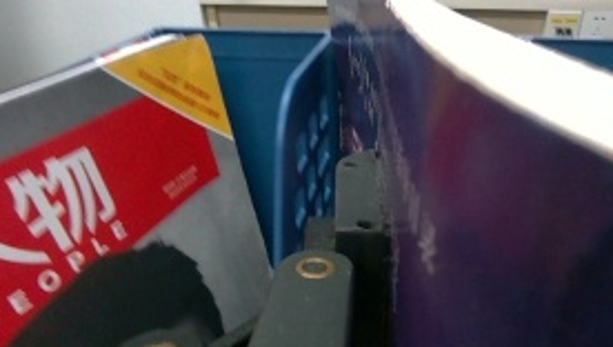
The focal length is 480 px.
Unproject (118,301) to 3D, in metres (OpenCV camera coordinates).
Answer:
(-0.067, 0.046, 0.183)

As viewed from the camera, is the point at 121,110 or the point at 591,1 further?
the point at 591,1

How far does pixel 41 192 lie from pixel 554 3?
1.27 meters

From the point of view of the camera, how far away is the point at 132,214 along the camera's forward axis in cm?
18.9

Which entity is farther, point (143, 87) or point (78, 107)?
point (143, 87)

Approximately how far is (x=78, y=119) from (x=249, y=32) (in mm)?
83

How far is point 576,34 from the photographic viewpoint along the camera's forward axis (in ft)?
3.79

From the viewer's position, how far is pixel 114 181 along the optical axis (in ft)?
0.60

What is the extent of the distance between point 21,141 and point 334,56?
0.369 ft

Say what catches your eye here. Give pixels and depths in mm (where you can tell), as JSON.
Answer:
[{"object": "blue ribbed divider", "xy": [309, 161], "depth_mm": 182}, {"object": "purple cover", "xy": [554, 261]}]

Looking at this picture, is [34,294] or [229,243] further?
[229,243]

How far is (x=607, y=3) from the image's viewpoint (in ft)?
3.62

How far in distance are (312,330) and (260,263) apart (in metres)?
0.19

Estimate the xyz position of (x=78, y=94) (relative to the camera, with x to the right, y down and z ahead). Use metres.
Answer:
(-0.077, -0.027, 0.173)

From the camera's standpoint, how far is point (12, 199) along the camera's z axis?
0.15 m

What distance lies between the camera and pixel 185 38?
0.21m

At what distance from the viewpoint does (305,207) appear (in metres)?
0.18

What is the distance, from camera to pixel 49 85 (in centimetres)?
16.5
